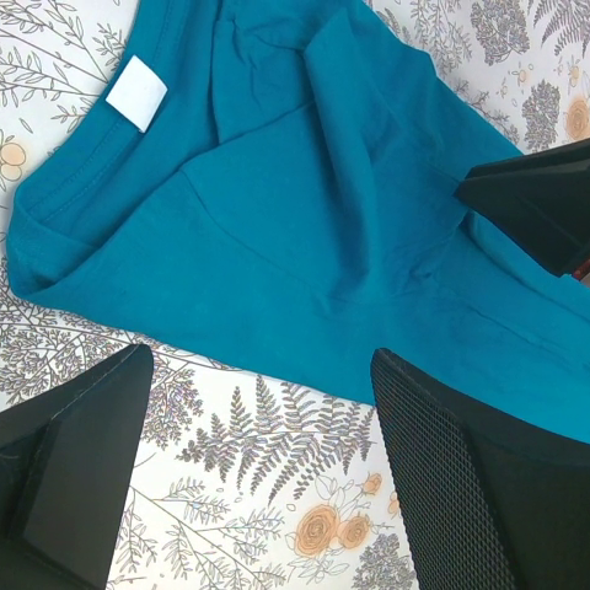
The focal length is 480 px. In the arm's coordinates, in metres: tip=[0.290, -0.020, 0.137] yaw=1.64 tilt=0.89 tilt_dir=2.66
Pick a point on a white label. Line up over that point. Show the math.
White label: at (137, 95)
Where the gripper would land: (139, 306)
Gap right in the image ~ 0.002 m
Gap up in the image ~ 0.101 m
Image right, in the arm's axes = (cos(yaw), sin(yaw)) = (cos(1.64), sin(1.64)) = (-0.069, 0.998)
Image up, in the arm's axes = (-sin(yaw), cos(yaw)) = (-0.998, -0.069)
Move = gap right * image right + gap up * image up = 0.002 * (-0.069, 0.998) + 0.101 * (-0.998, -0.069) = (-0.101, -0.005) m
Goal = tip + move = (0.290, -0.020) + (-0.101, -0.005) = (0.189, -0.025) m
Distance to move = sqrt((-0.101)**2 + (-0.005)**2) = 0.101 m
Lined up to begin with (within 0.02 m)? 0.101 >= 0.02, so no
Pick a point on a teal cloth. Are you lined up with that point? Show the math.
Teal cloth: at (284, 234)
Where the gripper would land: (139, 306)
Gap right in the image ~ 0.088 m
Gap up in the image ~ 0.035 m
Image right, in the arm's axes = (cos(yaw), sin(yaw)) = (cos(1.64), sin(1.64)) = (-0.069, 0.998)
Image up, in the arm's axes = (-sin(yaw), cos(yaw)) = (-0.998, -0.069)
Move = gap right * image right + gap up * image up = 0.088 * (-0.069, 0.998) + 0.035 * (-0.998, -0.069) = (-0.041, 0.085) m
Goal = tip + move = (0.290, -0.020) + (-0.041, 0.085) = (0.249, 0.065) m
Distance to move = sqrt((-0.041)**2 + 0.085**2) = 0.094 m
Lined up (within 0.02 m)? 0.094 >= 0.02, so no
